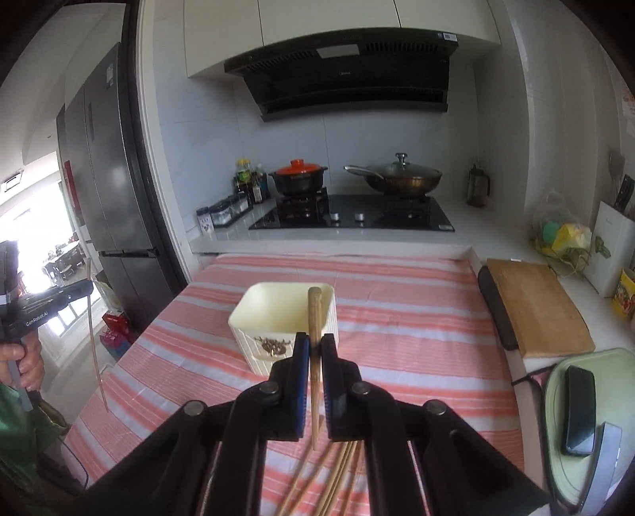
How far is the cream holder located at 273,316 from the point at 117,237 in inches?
about 45.0 in
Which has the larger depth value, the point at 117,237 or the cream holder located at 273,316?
the point at 117,237
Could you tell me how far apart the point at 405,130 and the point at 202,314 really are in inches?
about 45.2 in
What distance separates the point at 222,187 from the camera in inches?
about 43.1 in
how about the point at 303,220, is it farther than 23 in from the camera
yes
